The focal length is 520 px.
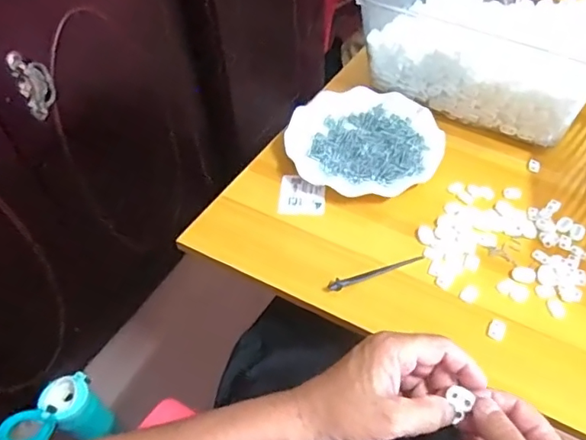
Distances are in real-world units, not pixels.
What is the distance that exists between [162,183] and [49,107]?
0.266 m

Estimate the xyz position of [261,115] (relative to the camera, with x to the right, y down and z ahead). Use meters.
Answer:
(-0.059, -0.218, 1.115)

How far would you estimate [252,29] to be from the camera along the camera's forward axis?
0.975 metres

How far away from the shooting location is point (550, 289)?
0.483 meters

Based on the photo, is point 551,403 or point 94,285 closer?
point 551,403

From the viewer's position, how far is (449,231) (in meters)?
0.537

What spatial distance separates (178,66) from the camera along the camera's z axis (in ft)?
2.909

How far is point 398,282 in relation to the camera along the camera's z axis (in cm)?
50.6

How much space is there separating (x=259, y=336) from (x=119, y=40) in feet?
1.549

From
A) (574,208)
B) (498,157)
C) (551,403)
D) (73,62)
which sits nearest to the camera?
(551,403)

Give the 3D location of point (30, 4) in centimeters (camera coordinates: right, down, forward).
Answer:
(-29.2, -24.5, 64.3)

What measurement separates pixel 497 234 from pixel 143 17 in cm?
59.1

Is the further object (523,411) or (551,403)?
(551,403)

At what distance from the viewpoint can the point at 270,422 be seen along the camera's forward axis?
0.363 meters

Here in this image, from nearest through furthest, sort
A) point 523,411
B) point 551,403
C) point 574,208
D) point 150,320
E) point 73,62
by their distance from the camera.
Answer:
point 523,411, point 551,403, point 574,208, point 73,62, point 150,320

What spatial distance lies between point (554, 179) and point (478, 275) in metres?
0.185

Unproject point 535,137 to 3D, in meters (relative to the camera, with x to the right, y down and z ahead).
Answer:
(0.295, -0.099, 0.597)

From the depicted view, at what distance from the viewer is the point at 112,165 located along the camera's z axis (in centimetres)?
85.8

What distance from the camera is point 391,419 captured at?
0.350 meters

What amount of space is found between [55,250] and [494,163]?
0.648m

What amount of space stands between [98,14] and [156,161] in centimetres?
26.4

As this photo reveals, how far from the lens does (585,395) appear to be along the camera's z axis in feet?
1.398

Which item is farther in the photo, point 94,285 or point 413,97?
point 94,285
